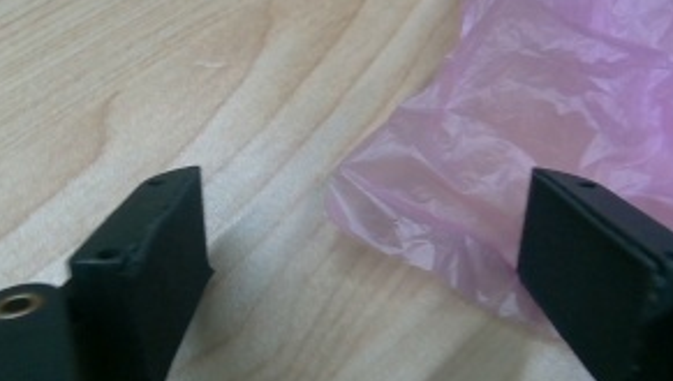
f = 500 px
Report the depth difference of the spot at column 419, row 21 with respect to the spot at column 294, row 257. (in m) 0.030m
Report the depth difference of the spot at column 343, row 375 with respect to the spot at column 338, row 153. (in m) -0.020m
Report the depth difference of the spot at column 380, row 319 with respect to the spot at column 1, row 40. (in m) -0.029m
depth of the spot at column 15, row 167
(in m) 0.113m
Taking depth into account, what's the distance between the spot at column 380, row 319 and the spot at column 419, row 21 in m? 0.081m
